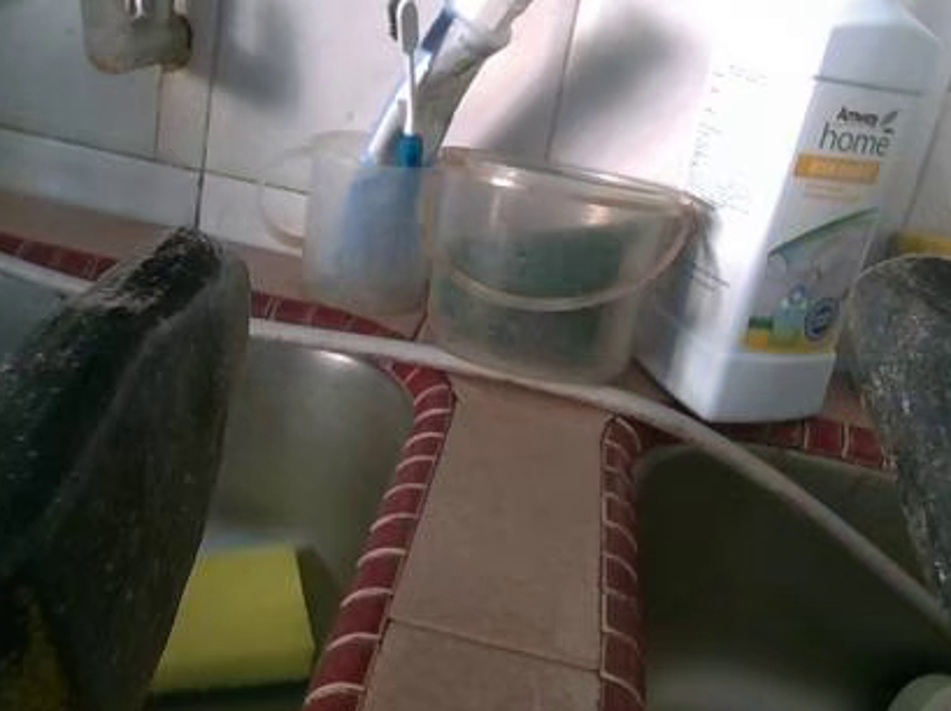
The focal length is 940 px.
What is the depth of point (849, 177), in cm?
40.2
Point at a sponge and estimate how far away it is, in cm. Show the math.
Position in the image: (240, 635)
Edge pixels: (222, 550), (234, 687)
Apparent size = sqrt((234 - 222)**2 + (687 - 550)**2) = 138 px
Actual size ~ 6.8 cm
Distance from the camera = focal length * actual size / apparent size = 940 * 6.8 / 138 = 46.3 cm
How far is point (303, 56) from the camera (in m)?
0.510
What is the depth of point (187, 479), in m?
0.081
